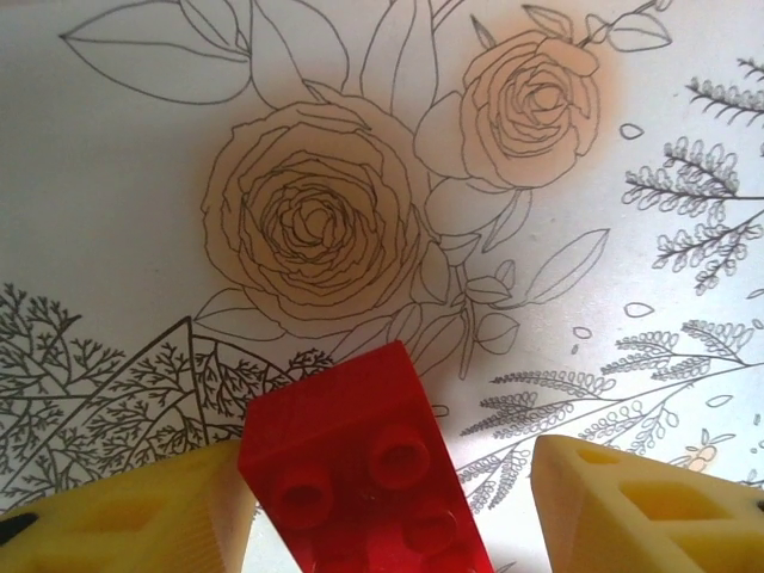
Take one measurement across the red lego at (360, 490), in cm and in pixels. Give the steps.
Physical span ≈ 3.1 cm
Opposite edges: (275, 525), (447, 455)
Apparent span = √((447 − 275)² + (525 − 455)²) = 186 px
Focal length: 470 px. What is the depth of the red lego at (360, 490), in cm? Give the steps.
Distance from the camera = focal length × physical span ÷ apparent span = 470 × 3.1 ÷ 186 = 7.8 cm
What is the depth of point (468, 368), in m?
0.10
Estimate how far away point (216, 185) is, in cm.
7.6
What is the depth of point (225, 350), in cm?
8.5
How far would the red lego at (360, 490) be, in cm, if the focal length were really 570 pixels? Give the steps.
Distance from the camera = focal length × physical span ÷ apparent span = 570 × 3.1 ÷ 186 = 9.5 cm
